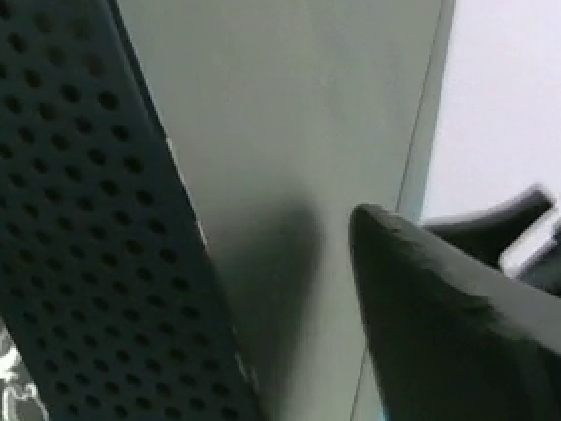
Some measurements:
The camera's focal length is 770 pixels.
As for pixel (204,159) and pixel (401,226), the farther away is pixel (401,226).
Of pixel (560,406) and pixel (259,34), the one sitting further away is pixel (259,34).
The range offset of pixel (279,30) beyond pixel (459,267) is 0.032 m.
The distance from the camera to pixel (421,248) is 0.122 m.
